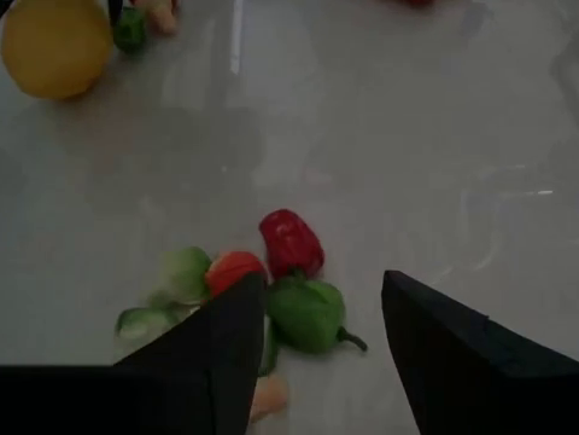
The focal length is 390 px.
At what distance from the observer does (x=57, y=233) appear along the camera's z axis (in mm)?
206

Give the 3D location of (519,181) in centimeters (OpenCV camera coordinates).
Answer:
(12.5, -1.9, 21.1)

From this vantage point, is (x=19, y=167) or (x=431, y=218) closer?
(x=431, y=218)

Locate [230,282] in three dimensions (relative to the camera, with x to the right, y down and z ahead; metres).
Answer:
(-0.024, 0.027, 0.163)

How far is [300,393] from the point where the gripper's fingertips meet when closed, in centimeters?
7.2

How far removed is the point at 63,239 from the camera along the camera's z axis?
0.668 ft

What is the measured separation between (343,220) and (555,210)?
0.361ft

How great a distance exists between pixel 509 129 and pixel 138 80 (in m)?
0.24

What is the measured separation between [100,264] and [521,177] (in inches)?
8.97

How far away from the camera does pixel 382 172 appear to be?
21.9cm

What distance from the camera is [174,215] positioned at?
209 mm

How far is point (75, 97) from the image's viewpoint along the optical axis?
26.4 centimetres

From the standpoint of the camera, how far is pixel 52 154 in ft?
0.78

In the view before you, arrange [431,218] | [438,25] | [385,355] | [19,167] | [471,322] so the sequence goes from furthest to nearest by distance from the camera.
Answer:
1. [438,25]
2. [19,167]
3. [431,218]
4. [385,355]
5. [471,322]

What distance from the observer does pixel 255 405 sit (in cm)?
14.5

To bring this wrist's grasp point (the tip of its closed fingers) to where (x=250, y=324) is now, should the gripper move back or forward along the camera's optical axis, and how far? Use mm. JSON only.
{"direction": "back", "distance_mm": 26}

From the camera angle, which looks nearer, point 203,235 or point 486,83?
point 203,235

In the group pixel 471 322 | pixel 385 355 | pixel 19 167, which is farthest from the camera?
pixel 19 167

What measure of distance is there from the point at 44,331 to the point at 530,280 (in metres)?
0.23

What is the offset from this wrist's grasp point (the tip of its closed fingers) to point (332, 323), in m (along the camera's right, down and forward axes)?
(0.006, 0.023, 0.047)

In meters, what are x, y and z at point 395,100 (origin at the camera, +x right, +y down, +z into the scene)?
(0.068, -0.075, 0.250)

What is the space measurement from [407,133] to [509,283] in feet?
0.34

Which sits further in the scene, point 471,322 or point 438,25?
point 438,25

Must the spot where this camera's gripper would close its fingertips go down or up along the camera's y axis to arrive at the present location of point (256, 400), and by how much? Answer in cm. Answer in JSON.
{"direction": "down", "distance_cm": 4.9}

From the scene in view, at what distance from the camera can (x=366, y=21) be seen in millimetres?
300

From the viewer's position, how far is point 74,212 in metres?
0.21
